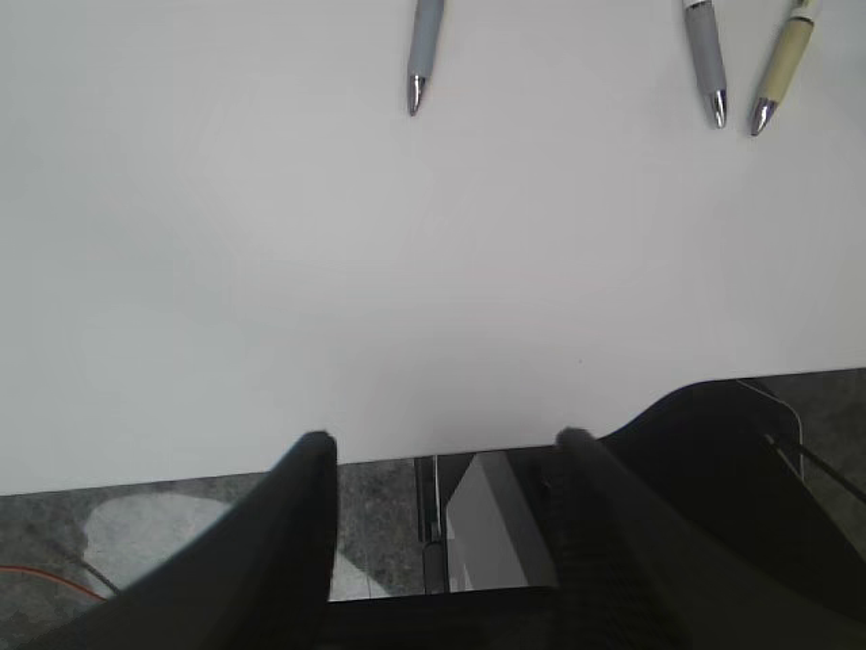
the beige pen at (792,44) L-R distance from jaws	Right 15.9 centimeters.
estimated depth of the beige pen at (792,44)	30.5 centimeters.
Up/down to aim the jaws at the beige pen at (792,44) (camera frame)	Up.
up-down alignment to the grey pen at (701,27), tool frame	Up 8.0 centimeters.
the grey pen at (701,27) offset from gripper (L/R)	Right 11.7 centimeters.
forward end effector travel left to the grey pen at (701,27)	22.7 centimeters.
